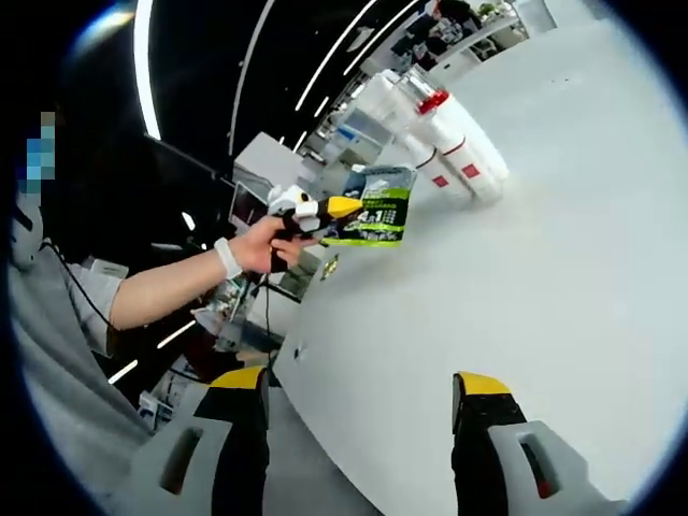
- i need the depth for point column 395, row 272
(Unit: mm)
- Point column 395, row 272 sits about 309 millimeters away.
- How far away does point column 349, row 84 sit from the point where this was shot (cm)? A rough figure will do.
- Looks like 454 centimeters.
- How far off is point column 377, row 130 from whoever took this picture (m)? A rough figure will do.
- Close to 1.07 meters.
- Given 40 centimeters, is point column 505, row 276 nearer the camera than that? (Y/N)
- Y
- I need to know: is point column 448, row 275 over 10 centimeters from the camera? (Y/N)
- Y
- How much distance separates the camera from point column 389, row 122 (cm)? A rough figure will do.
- 22 centimeters.
